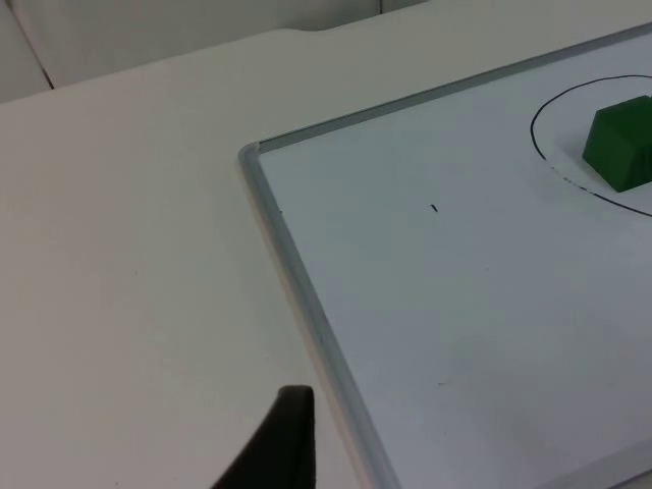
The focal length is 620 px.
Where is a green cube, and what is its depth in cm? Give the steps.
Position in the image: (619, 142)
Edges: (617, 104), (617, 191)
Apparent size = 191 - 104 = 87 px
Actual size ~ 6.9 cm
Depth = focal length * actual size / apparent size = 620 * 6.9 / 87 = 49.2 cm
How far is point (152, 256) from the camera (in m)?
0.522
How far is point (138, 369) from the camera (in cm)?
44.9
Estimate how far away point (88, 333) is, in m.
0.475
